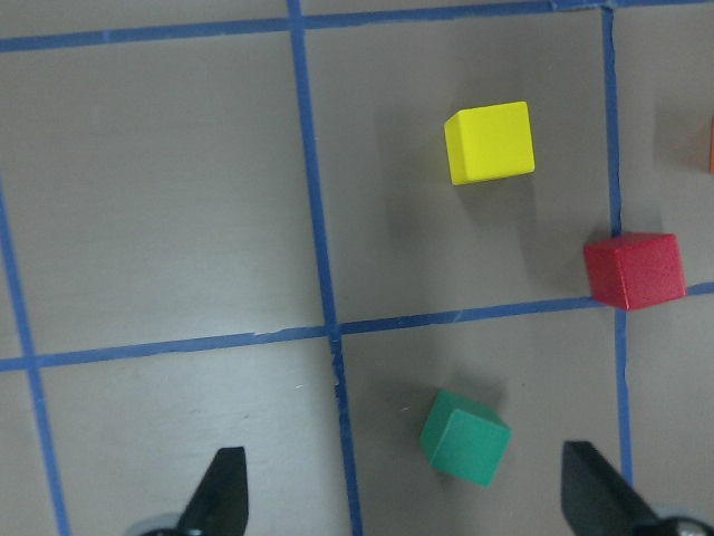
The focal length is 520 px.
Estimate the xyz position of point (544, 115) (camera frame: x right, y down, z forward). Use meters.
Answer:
(0.147, -0.123, 0.412)

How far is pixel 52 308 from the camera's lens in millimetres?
399

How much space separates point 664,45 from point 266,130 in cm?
32.5

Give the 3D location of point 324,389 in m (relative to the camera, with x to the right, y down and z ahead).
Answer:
(-0.029, 0.097, 0.422)

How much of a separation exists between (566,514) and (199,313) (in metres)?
0.325

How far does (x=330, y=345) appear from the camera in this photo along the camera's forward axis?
41.8 cm

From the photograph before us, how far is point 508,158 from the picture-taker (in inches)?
14.32

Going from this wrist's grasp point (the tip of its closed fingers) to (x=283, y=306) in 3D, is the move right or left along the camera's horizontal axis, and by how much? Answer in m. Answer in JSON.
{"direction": "left", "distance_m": 0.073}

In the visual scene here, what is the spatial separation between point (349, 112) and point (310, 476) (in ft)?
0.971

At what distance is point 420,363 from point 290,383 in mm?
107

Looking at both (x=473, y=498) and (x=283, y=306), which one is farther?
(x=473, y=498)

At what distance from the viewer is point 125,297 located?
0.403 meters

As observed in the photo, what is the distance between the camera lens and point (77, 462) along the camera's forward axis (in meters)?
0.414

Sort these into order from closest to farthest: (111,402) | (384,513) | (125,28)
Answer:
(125,28), (111,402), (384,513)

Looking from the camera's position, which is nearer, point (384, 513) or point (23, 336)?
point (23, 336)

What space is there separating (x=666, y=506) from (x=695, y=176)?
288mm

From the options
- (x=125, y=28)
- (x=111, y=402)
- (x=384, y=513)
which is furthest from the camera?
(x=384, y=513)

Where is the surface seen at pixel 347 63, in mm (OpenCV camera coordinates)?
(-10, -158, 396)

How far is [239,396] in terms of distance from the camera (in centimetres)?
41.7

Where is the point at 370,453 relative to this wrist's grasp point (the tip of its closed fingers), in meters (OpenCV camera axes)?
(-0.003, 0.095, 0.270)

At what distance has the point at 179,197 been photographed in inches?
15.65

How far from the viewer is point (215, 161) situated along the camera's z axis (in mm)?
397

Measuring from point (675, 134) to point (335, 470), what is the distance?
1.290 feet

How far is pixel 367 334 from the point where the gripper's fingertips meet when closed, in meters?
0.259

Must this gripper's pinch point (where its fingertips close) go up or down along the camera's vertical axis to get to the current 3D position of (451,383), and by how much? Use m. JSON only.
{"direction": "down", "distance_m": 0.037}

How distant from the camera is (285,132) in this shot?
0.398 m
